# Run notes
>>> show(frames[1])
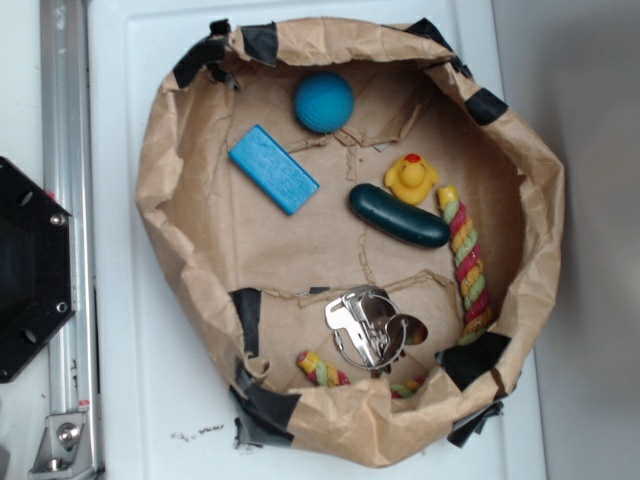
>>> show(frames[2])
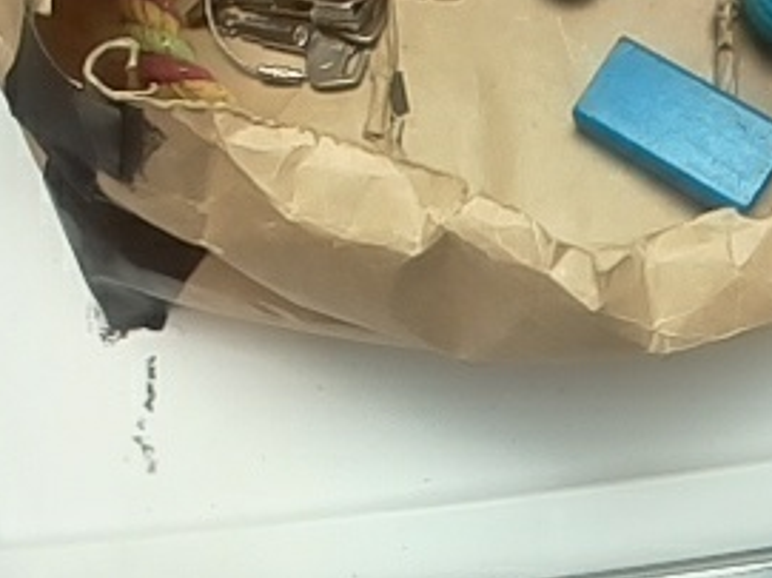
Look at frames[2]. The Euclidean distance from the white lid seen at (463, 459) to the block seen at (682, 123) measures 4.7 in.
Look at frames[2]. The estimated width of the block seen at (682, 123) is 1.3 in.
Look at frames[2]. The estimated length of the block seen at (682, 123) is 2.4 in.
